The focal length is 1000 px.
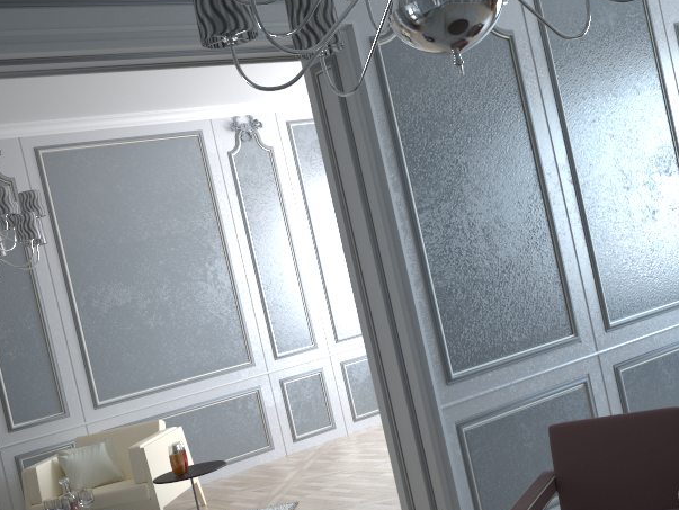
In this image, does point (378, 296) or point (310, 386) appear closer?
point (378, 296)

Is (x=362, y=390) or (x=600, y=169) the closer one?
(x=600, y=169)

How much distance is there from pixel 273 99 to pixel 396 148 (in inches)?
161

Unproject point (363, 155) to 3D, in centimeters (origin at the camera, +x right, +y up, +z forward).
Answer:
(10, 40, 401)

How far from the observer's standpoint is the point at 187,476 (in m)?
5.44

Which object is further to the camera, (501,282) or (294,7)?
(501,282)

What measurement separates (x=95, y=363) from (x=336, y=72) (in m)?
3.70

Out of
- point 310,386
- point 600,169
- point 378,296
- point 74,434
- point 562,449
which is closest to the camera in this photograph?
point 562,449

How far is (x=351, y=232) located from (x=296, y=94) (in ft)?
13.1

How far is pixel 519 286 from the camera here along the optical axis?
4.33 metres

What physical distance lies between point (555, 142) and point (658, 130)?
30.2 inches

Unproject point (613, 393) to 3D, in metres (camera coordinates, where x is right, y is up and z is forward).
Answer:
(1.27, -0.64, 4.57)

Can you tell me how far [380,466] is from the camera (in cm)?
645

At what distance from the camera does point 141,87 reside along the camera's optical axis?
260 inches

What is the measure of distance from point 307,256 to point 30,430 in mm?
2544

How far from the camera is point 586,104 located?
4.74 meters

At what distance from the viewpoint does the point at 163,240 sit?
7.41 meters

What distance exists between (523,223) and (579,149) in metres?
0.55

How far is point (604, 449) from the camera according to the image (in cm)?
319

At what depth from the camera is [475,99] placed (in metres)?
4.34

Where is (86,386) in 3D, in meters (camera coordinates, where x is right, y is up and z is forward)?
(-1.74, -0.91, 6.94)

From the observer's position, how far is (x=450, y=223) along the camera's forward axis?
416 centimetres

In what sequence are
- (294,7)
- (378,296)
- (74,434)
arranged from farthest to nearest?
(74,434) → (378,296) → (294,7)
